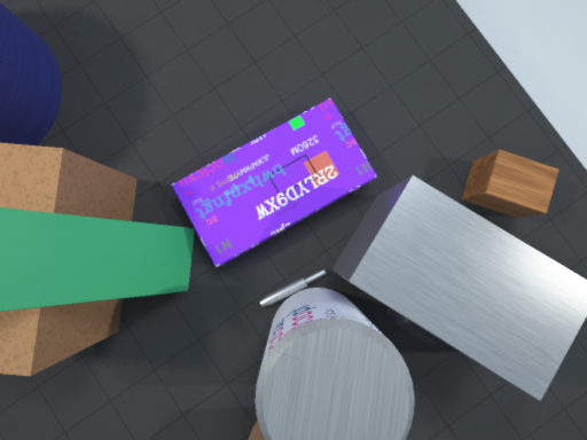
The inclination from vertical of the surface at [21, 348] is 90 degrees.
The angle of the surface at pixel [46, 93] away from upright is 2 degrees.
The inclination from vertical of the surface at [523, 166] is 90 degrees.
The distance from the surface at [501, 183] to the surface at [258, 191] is 17.8 cm.
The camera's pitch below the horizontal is 86 degrees.
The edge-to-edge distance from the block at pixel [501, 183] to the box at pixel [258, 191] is 7.6 cm.
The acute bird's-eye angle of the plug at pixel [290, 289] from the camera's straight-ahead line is 62 degrees.
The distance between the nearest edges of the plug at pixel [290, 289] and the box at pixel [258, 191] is 3.9 cm.
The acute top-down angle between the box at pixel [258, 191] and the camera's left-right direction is 29 degrees.
